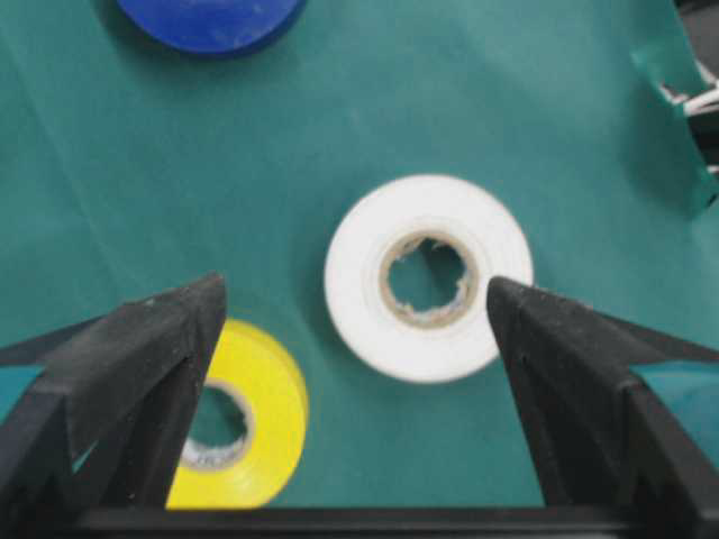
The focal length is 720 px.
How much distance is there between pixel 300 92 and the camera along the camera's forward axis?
0.930ft

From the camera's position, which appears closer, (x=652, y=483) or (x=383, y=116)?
(x=652, y=483)

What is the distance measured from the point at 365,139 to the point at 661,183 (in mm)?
119

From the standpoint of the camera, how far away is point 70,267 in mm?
292

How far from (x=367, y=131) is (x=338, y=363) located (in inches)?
3.72

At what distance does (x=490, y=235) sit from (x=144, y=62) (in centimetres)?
15.2

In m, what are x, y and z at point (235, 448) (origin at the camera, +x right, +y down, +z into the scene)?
(-0.046, 0.074, 0.285)

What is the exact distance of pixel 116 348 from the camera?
11.0 cm

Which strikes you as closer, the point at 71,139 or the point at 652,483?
the point at 652,483

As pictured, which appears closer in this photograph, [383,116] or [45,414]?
[45,414]

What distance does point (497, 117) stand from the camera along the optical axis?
28.3 cm

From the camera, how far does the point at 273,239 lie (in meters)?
0.289

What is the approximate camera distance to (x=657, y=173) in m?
0.283

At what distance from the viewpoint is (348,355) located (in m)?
0.293

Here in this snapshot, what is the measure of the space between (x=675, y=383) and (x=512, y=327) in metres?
0.054

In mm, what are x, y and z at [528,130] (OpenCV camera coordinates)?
(70, -53, 283)

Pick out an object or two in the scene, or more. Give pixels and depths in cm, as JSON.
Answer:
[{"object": "white tape roll", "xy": [427, 275], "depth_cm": 28.9}, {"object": "yellow roll", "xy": [249, 412], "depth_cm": 27.6}]

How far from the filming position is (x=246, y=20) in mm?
264
